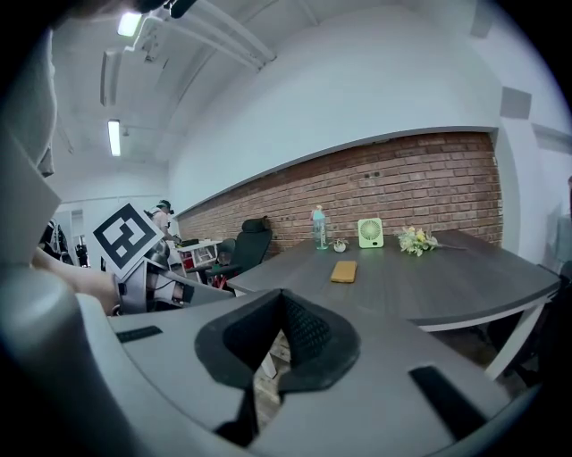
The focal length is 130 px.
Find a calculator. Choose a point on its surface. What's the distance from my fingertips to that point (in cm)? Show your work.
Where the fingertips would meet: at (276, 288), depth ≈ 10.7 cm
Calculator: at (344, 271), depth ≈ 44.6 cm
Ahead = object depth − fingertip depth = 44.6 − 10.7 = 33.9 cm
Right of the fingertips ≈ 22.0 cm
Down from the fingertips ≈ 11.3 cm
Straight-line distance = √(ahead² + right² + down²) = √(33.9² + 22.0² + 11.3²) = 42.0 cm
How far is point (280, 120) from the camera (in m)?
1.01
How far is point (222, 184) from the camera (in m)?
1.57
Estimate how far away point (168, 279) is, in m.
0.12
